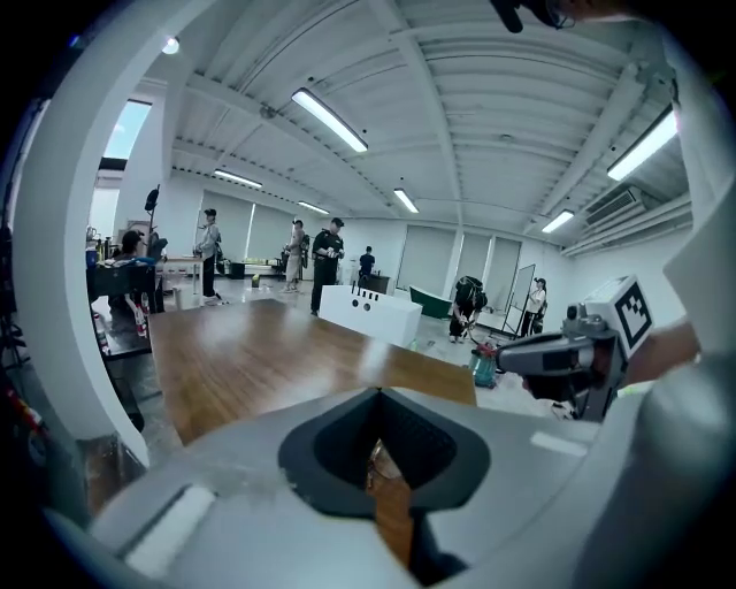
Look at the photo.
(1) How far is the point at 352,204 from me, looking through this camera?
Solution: 481.3cm
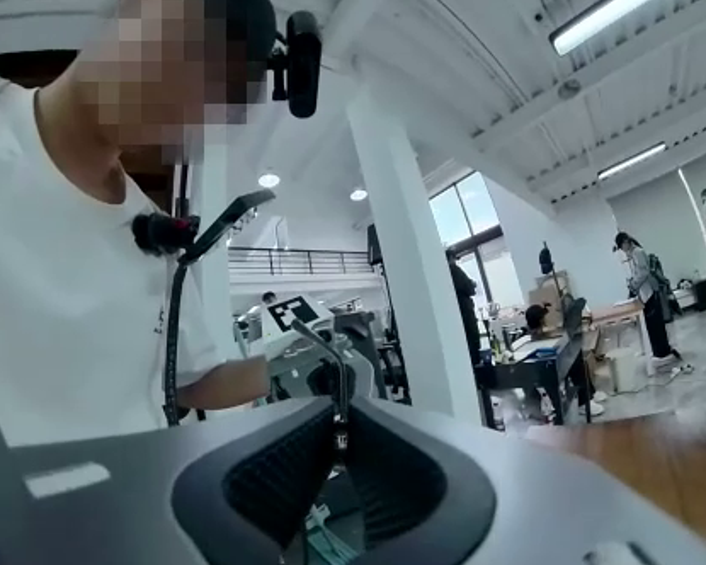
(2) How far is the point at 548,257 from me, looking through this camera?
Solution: 246.2cm
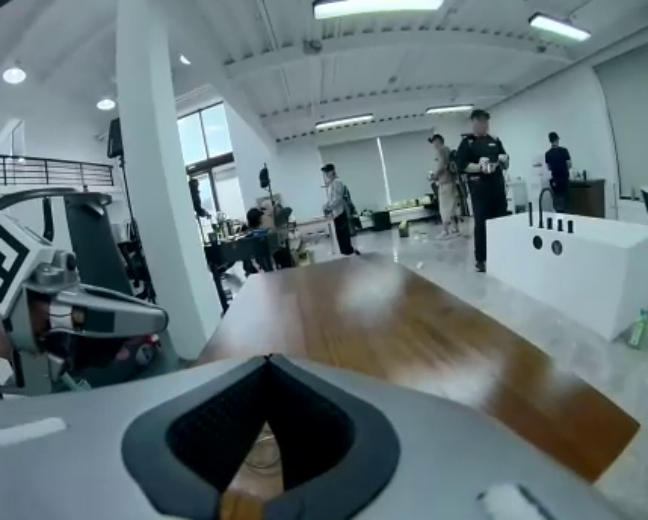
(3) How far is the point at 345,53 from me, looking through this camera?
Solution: 211.6cm
